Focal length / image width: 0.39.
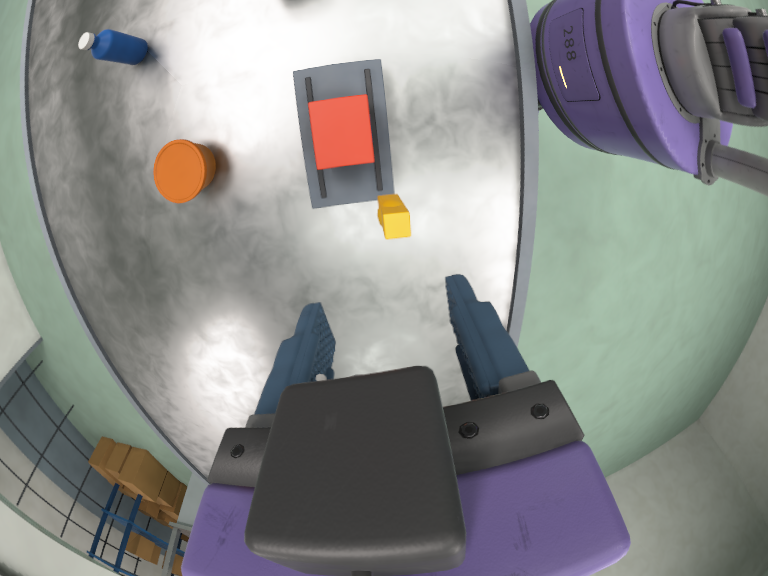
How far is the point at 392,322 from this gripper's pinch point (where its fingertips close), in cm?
44.9

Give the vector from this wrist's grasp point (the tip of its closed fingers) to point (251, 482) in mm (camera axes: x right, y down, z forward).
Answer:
(-34, 35, -100)

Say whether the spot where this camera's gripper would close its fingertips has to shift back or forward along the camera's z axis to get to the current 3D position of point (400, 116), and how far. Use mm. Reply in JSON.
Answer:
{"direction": "forward", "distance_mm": 262}

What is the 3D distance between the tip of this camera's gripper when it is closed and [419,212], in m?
0.374

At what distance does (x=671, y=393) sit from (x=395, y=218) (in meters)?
5.209

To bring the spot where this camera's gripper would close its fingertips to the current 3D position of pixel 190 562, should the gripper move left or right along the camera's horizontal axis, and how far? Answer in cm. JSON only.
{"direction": "left", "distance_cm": 4.5}

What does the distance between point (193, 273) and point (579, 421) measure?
3540mm

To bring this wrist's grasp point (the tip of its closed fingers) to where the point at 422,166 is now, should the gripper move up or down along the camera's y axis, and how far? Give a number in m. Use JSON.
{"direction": "up", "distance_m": 0.212}

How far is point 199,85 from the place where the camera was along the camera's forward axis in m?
0.355

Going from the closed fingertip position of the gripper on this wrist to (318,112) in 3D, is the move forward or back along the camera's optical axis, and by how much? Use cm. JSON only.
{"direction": "forward", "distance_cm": 16.1}

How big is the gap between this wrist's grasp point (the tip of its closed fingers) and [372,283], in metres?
0.401

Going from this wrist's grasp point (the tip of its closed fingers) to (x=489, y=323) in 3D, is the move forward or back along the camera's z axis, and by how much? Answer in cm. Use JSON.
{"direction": "back", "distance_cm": 5.0}

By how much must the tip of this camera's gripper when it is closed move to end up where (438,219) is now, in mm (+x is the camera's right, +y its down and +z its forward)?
(93, -132, 350)

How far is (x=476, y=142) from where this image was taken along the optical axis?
0.446m

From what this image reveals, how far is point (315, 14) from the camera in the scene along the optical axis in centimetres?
32.3

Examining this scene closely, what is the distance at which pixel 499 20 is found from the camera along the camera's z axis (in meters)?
0.337

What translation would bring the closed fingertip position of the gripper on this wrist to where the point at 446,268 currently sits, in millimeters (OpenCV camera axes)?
(116, -49, 396)

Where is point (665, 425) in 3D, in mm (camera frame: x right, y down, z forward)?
(5305, 2591, 3423)

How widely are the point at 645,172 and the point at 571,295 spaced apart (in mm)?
1010

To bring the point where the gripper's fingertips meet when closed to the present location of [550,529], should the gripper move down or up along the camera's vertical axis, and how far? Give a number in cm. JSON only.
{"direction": "down", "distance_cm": 3.1}
